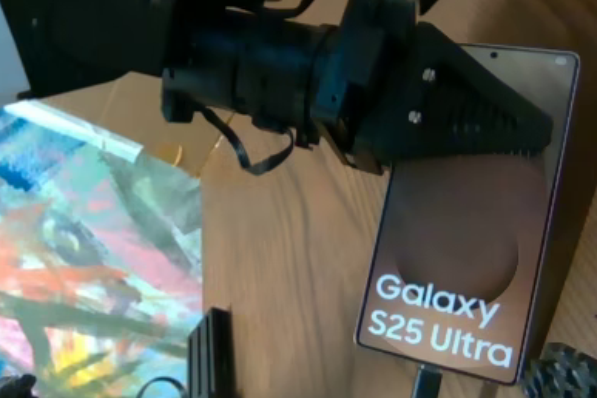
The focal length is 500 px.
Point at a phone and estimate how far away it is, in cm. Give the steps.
Pixel: (446, 315)
Edges: (389, 185), (549, 221)
Size in pixels = sqrt((549 - 389)**2 + (221 - 185)**2) = 164 px
Actual size ~ 7.4 cm
Distance = focal length * actual size / size in pixels = 500 * 7.4 / 164 = 22.6 cm
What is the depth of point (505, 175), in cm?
23.8
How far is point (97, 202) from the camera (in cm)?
91.9
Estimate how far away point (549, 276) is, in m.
0.239
